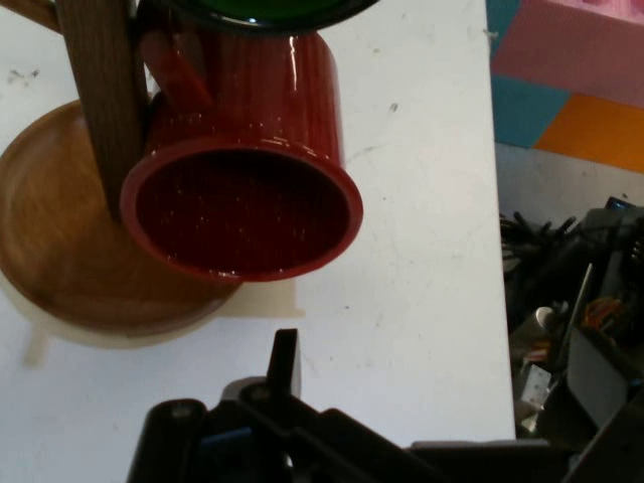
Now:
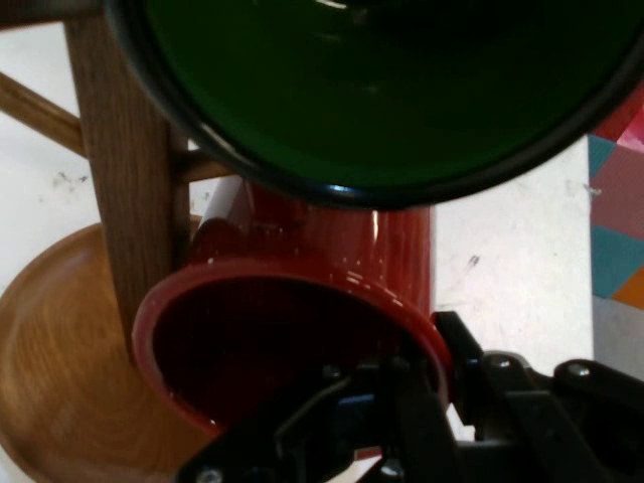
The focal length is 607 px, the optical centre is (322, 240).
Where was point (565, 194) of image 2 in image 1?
[468, 42]
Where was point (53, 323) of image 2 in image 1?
[39, 196]
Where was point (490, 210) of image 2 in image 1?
[404, 63]
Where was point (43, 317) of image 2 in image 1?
[29, 192]
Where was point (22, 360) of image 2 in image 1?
[19, 228]
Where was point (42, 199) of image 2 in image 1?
[1, 94]
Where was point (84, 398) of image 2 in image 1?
[79, 251]
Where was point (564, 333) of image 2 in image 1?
[469, 159]
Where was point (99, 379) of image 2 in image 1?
[88, 236]
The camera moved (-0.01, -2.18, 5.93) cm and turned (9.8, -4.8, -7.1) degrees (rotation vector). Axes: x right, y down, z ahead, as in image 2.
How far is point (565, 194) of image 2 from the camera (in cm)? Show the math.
Same point in image 1: (468, 42)
Lens distortion: small
With the camera's turn undone = (468, 42) rotated by (-9.8, 4.8, 7.1) degrees = (533, 170)
Parallax in x = 533 - 565 = -32 px
Pixels from centre = 533 - 322 = 211 px
Depth = (focal length * move right - pixels from centre * move ahead) / parallax = (607 * (-0.01) - 211 * 5.93) / (-32) = (-6.07 - 1251.23) / (-32) = -1257.3 / (-32) = 39.3 cm
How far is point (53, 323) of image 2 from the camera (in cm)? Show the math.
Same point in image 1: (39, 196)
Lens distortion: small
With the camera's turn undone = (39, 196) rotated by (-9.8, 4.8, 7.1) degrees = (100, 269)
Parallax in y = 269 - 323 = -54 px
Pixels from centre = 269 - 240 = 29 px
Depth = (focal length * move down - pixels from centre * move ahead) / parallax = (607 * (-2.18) - 29 * 5.93) / (-54) = (-1323.26 - 171.97) / (-54) = -1495.23 / (-54) = 27.7 cm
